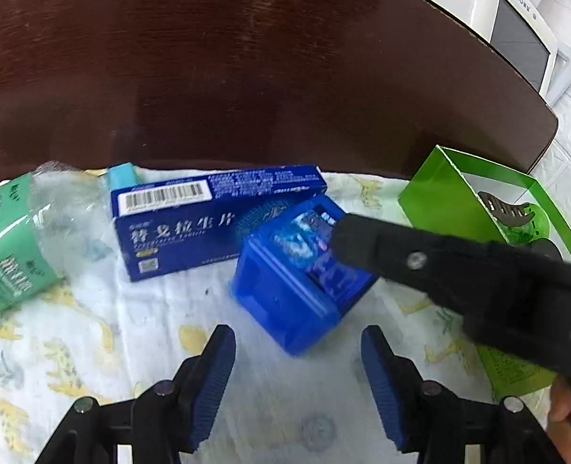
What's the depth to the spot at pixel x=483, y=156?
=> Maybe 25.5 centimetres.
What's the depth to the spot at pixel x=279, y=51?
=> Maybe 13.8 centimetres.
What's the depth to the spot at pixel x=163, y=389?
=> Maybe 7.2 centimetres.
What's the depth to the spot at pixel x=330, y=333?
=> Maybe 15.9 centimetres.
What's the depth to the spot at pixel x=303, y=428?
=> Maybe 12.0 centimetres.
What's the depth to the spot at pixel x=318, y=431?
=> Maybe 12.0 centimetres.
